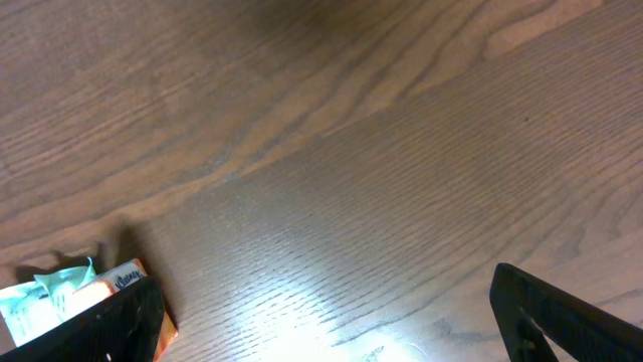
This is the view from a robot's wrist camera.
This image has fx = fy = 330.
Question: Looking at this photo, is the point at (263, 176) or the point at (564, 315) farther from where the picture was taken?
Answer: The point at (263, 176)

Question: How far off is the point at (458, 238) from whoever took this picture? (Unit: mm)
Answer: Approx. 269 millimeters

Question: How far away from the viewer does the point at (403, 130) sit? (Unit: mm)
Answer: Approx. 263 millimeters

